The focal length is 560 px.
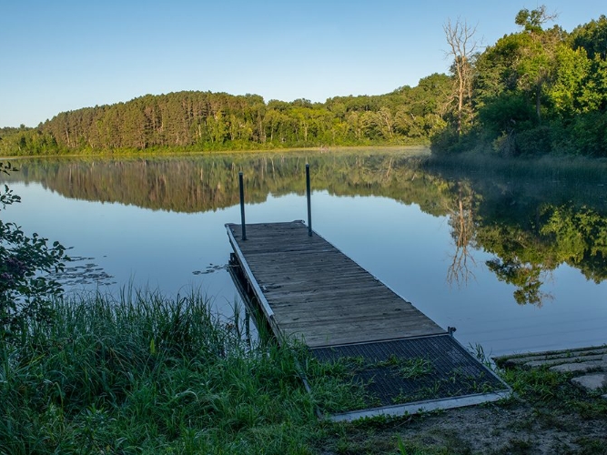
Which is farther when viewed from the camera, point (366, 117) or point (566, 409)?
point (366, 117)

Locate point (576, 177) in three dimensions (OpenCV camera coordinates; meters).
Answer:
(9.71, -1.77, 20.06)

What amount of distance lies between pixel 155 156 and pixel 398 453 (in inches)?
2747

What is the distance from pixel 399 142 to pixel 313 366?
61177 mm

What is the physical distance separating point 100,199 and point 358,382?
19.6 meters

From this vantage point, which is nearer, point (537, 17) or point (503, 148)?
point (503, 148)

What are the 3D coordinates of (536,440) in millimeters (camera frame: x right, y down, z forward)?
(1351, 1238, 3268)

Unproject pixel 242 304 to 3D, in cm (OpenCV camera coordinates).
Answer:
(-87, 110, 797)

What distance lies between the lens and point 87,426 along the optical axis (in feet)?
10.2

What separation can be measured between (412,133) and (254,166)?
1086 inches

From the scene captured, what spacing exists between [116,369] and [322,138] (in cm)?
6932

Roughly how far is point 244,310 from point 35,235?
3.38 metres

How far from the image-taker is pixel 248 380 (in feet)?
13.9

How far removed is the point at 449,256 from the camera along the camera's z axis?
10.6 m

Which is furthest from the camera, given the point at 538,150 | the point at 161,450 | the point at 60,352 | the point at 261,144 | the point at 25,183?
the point at 261,144

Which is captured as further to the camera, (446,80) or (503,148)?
(446,80)

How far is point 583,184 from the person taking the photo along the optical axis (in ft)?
62.7

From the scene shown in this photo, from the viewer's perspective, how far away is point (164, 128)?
255 feet

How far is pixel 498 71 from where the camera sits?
33034 millimetres

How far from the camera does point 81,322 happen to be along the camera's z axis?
17.3ft

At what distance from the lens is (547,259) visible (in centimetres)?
992

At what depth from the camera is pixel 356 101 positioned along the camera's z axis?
77.1 metres

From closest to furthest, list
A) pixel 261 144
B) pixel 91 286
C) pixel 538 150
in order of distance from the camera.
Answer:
pixel 91 286
pixel 538 150
pixel 261 144
